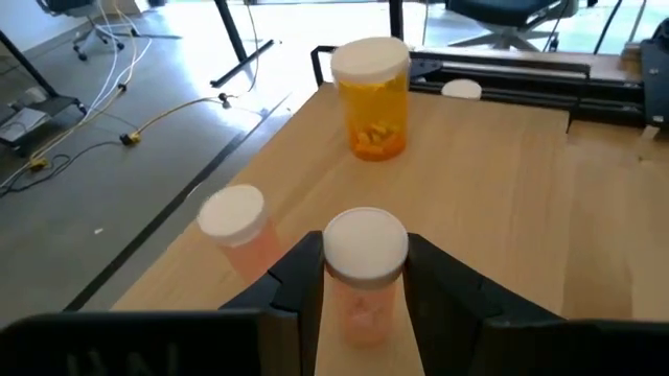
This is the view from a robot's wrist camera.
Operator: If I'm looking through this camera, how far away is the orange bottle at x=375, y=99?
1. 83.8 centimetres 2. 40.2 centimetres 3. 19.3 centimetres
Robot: 3. 19.3 centimetres
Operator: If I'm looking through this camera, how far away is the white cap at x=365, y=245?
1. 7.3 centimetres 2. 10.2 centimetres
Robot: 2. 10.2 centimetres
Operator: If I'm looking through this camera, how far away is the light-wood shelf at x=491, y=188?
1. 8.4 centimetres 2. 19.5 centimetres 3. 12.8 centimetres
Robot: 2. 19.5 centimetres
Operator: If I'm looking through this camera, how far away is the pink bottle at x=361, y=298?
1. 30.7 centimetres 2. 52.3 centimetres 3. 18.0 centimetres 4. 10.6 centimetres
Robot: 4. 10.6 centimetres
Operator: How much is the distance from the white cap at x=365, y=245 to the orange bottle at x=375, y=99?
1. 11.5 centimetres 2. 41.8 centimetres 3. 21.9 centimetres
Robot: 1. 11.5 centimetres
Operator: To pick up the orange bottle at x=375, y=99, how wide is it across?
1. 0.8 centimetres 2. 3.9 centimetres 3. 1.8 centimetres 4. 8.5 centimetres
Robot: 2. 3.9 centimetres
